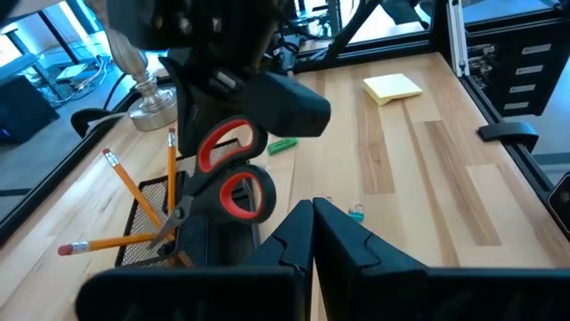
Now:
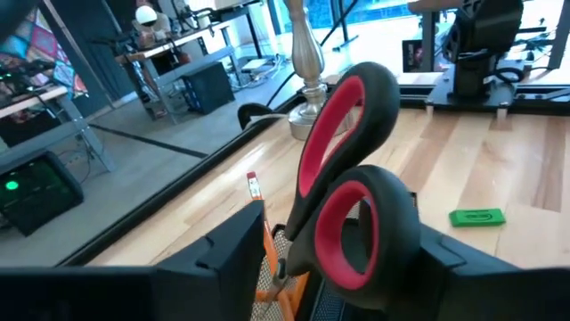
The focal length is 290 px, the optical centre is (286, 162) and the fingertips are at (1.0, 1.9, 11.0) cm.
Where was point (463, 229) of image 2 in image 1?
[275, 155]
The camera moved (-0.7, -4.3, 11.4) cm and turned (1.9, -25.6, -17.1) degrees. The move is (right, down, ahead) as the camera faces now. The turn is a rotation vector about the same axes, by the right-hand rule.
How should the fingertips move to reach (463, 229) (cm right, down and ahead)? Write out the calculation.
In image 1: (275, 155)
Lens distortion: small
Without the rotation = (275, 155) rotated by (-1.9, 25.6, 17.1) degrees = (411, 182)
Disparity in x = 411 - 463 = -52 px
Pixels from centre = 411 - 286 = 125 px
Depth = (focal length · move right - pixels from centre · move ahead) / disparity = (290 · (-0.7) - 125 · 11.4) / (-52) = (-203 - 1425) / (-52) = -1628 / (-52) = 31.3 cm
Right of the camera ≈ 19.4 cm
Down from the camera ≈ 7.3 cm
From the fingertips = (right, down, depth) - fingertips = (19.4, 7.3, 31.3) - (1.0, 1.9, 11.0) = (18.4, 5.4, 20.3) cm
Would the fingertips close on that exact spot? no
